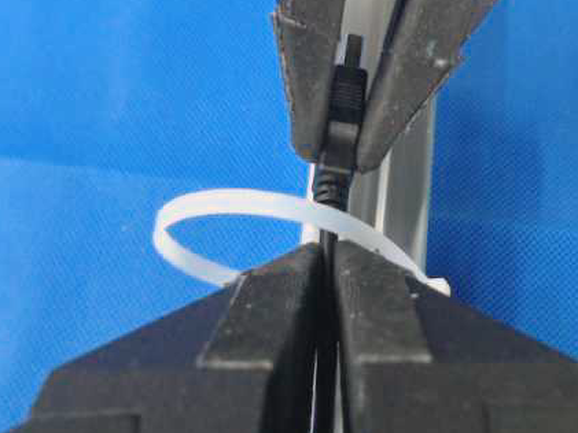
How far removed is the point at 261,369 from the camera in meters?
0.09

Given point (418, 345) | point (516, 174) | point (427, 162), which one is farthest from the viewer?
point (516, 174)

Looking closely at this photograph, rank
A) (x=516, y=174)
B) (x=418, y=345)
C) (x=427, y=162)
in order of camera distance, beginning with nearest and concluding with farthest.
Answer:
(x=418, y=345) < (x=427, y=162) < (x=516, y=174)

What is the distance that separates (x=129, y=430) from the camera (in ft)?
0.26

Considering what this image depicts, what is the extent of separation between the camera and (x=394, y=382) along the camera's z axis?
0.276 ft

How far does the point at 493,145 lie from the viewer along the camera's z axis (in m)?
0.24

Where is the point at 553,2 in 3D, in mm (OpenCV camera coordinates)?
(79, -64, 264)

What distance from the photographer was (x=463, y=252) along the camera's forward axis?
0.23 metres

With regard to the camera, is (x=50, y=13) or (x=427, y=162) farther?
(x=50, y=13)

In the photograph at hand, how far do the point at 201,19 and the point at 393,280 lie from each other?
160 mm

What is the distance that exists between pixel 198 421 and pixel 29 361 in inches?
5.90

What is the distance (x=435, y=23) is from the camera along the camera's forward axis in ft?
0.43

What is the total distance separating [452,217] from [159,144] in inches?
3.21

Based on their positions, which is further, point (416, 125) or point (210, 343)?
point (416, 125)

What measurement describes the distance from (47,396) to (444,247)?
158mm

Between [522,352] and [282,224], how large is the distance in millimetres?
145

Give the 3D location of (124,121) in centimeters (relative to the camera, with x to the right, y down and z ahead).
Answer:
(-4.5, -2.6, 24.9)

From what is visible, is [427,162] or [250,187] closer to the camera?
[427,162]

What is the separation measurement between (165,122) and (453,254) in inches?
3.41

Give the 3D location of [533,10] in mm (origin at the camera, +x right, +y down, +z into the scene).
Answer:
(73, -62, 263)

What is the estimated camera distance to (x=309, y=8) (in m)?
0.13

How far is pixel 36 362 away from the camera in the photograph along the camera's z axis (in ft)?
0.72

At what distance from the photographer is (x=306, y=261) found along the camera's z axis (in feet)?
0.44
